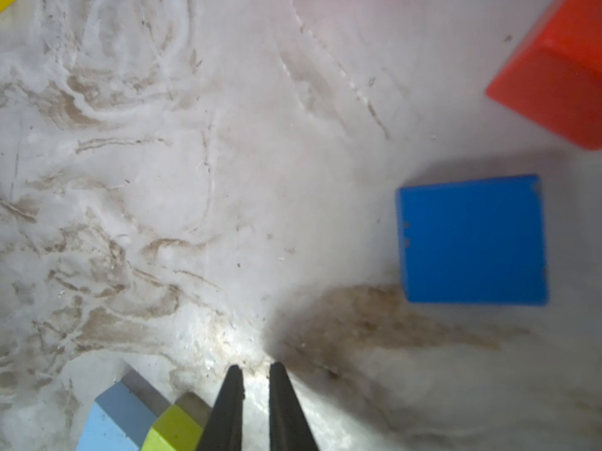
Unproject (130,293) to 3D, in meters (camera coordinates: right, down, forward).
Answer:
(-0.080, 0.030, 0.123)

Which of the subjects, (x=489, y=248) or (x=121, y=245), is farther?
(x=121, y=245)

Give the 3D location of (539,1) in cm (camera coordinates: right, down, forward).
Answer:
(6.3, -5.6, 8.6)

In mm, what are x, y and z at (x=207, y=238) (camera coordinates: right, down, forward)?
(-39, 5, 112)

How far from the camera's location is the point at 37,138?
13.1 centimetres

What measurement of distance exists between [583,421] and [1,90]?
0.907 ft

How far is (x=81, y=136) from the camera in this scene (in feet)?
0.407

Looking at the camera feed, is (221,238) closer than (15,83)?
Yes

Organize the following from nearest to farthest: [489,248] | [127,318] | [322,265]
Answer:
[489,248] < [322,265] < [127,318]

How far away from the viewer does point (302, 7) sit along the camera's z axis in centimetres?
9.9

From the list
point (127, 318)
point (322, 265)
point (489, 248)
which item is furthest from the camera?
point (127, 318)

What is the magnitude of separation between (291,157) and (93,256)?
10.8 centimetres

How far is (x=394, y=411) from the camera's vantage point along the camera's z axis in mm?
101

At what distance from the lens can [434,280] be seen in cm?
8.2

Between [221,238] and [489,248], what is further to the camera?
[221,238]

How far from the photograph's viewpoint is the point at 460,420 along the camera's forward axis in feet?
0.317

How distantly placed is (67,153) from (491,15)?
6.95 inches

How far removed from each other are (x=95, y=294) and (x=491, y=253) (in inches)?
6.19

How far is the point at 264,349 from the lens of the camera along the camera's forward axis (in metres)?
0.109

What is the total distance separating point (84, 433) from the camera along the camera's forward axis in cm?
11.5

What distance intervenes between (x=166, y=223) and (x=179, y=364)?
58mm

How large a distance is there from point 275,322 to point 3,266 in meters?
0.169

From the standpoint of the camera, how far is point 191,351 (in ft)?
0.384
